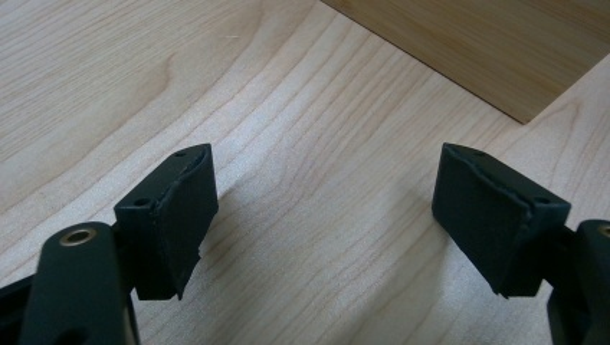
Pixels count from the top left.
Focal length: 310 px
Find out if the spot at pixel [573, 35] is farther than 2 inches from the camera
True or false?
true
What's the z-distance of the spot at pixel [262, 69] from the camera (inches)?
5.0 inches
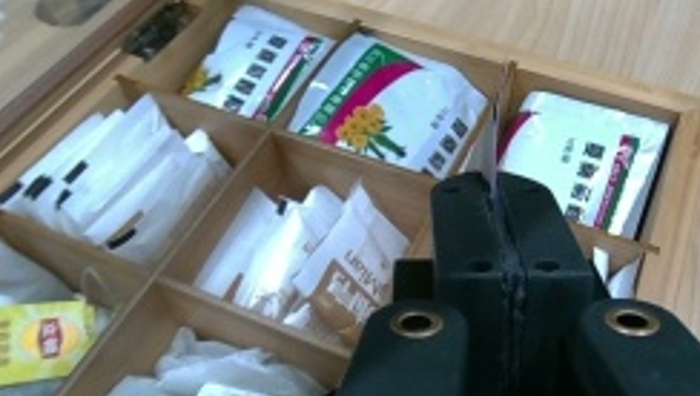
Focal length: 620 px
Find out if the spot at pixel [15, 325] is farther than 4.4 inches from the camera
True or false?
true
What's the z-distance of the spot at pixel [101, 388] from the camera (inches)?
7.4 inches
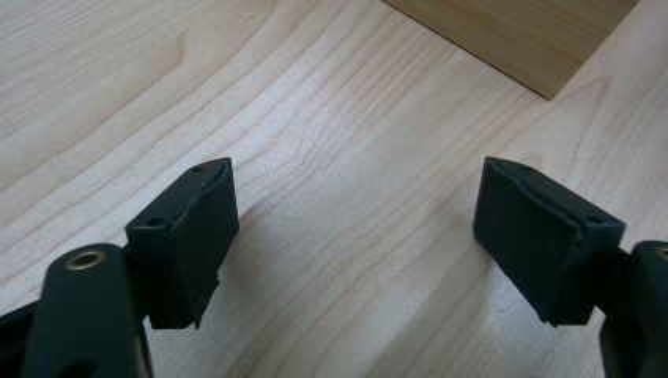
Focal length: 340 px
Find out if the spot at pixel [251, 233] is farther than 5.6 inches from the camera
True or false?
false
What's the z-distance of the spot at pixel [259, 109] from the camera (inches)?
4.7 inches
